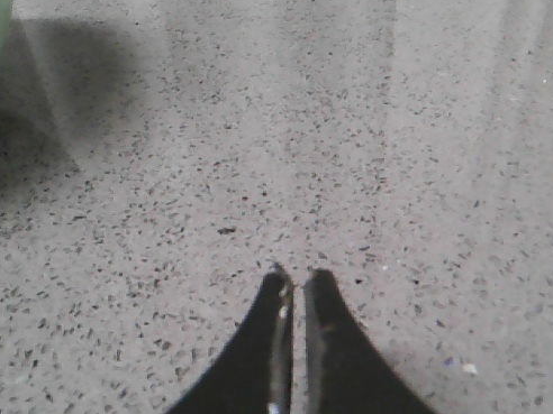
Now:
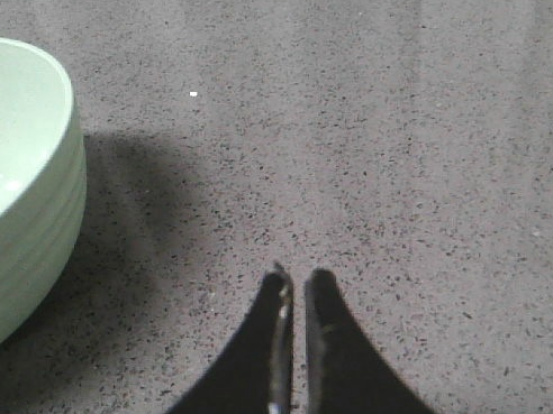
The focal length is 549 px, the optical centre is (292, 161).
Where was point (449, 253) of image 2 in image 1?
[416, 111]
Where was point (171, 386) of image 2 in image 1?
[87, 212]
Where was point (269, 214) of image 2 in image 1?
[222, 81]
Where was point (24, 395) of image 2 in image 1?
out of view
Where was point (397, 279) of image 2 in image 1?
[358, 131]
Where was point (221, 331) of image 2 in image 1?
[154, 169]
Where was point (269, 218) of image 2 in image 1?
[221, 84]
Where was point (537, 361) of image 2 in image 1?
[511, 195]
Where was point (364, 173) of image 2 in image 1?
[330, 53]
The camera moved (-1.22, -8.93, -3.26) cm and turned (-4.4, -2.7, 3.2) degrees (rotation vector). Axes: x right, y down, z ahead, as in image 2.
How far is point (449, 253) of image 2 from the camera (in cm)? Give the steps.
In image 1: (416, 111)
Lens distortion: small
Without the rotation = (416, 111) rotated by (4.4, 2.7, -3.2) degrees = (441, 59)
Parallax in y = 59 - 253 = -194 px
Pixels from centre = 59 - 161 = -102 px
Depth = (focal length * move down - pixels from centre * move ahead) / parallax = (549 * (-8.93) - (-102) * (-3.26)) / (-194) = (-4902.57 - 332.52) / (-194) = -5235.09 / (-194) = 27.0 cm
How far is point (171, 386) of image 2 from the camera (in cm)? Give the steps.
In image 1: (87, 212)
Lens distortion: small
Without the rotation = (87, 212) rotated by (4.4, 2.7, -3.2) degrees = (119, 180)
Parallax in y = 180 - 386 = -206 px
Pixels from centre = 180 - 161 = 19 px
Depth = (focal length * move down - pixels from centre * move ahead) / parallax = (549 * (-8.93) - 19 * (-3.26)) / (-206) = (-4902.57 - (-61.94)) / (-206) = -4840.63 / (-206) = 23.5 cm
